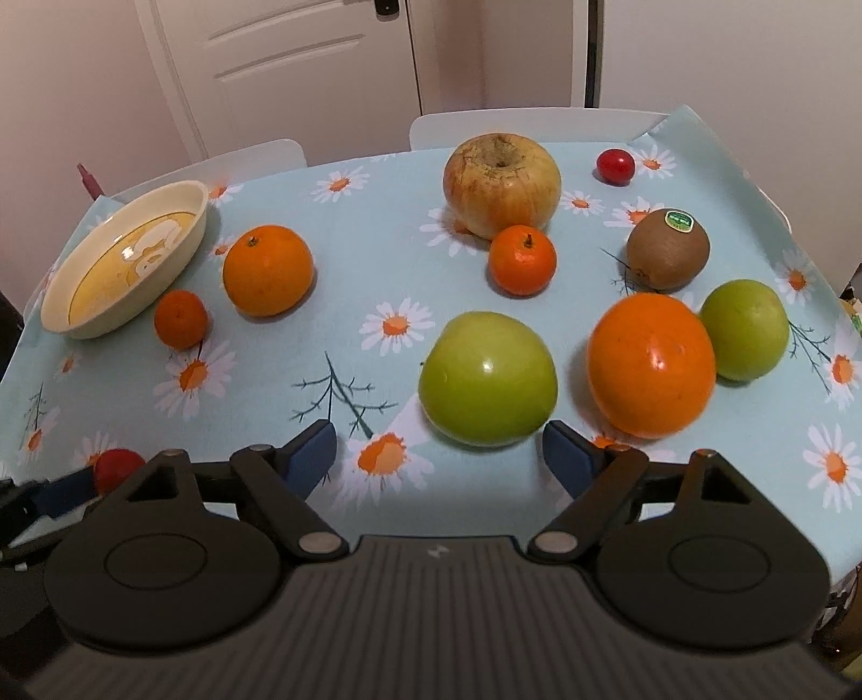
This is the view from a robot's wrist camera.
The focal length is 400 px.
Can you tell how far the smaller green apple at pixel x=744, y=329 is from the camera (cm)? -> Estimated at 14.8 centimetres.
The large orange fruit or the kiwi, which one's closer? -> The large orange fruit is closest.
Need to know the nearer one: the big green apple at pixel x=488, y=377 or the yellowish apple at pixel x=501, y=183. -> the big green apple
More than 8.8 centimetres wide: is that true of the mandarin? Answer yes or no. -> no
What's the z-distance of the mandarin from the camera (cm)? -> About 20.7 centimetres from the camera.
